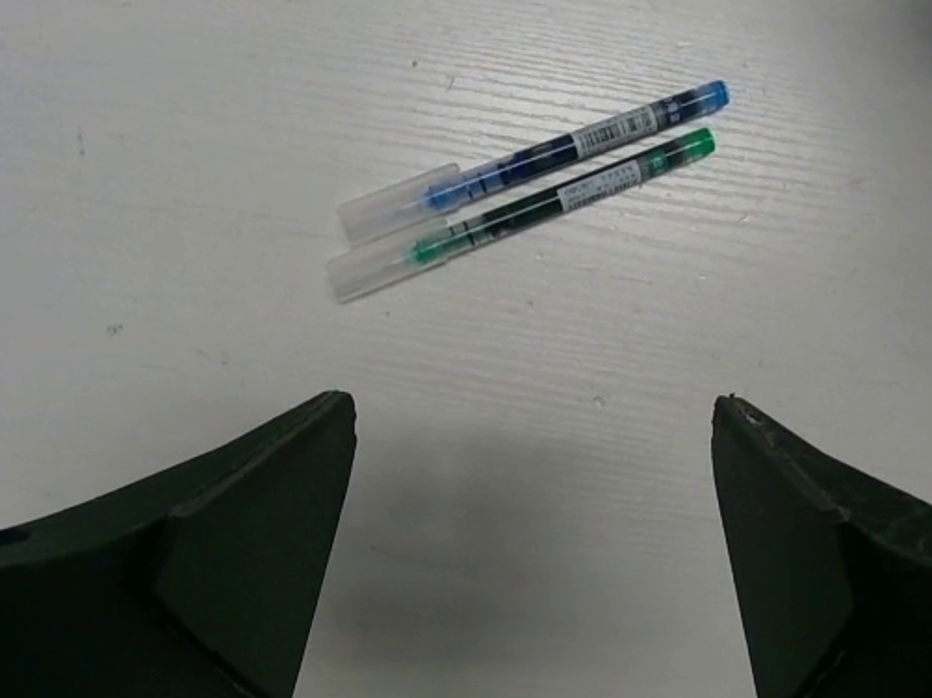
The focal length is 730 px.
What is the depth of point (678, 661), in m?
0.274
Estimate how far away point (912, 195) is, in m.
0.269
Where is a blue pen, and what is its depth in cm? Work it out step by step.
Location: (431, 195)
Edge pixels: (344, 228), (724, 86)
Span in the image = sqrt((724 - 344)^2 + (228 - 86)^2) = 406 px
True span ≈ 14.1 cm
Distance from the camera = focal length * true span / span in the image = 730 * 14.1 / 406 = 25.4 cm
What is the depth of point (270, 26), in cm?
24.6
